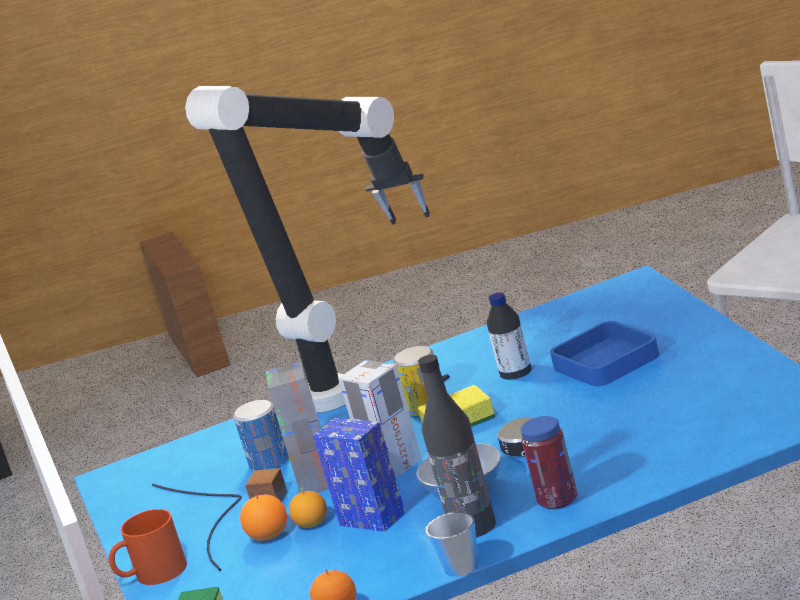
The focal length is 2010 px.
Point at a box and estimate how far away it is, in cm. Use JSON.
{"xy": [383, 406], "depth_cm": 337.6}
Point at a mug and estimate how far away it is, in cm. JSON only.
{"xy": [150, 548], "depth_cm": 325.7}
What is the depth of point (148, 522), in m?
3.331
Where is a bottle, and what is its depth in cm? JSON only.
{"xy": [507, 339], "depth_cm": 362.8}
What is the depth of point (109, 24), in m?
6.157
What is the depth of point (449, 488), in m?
3.131
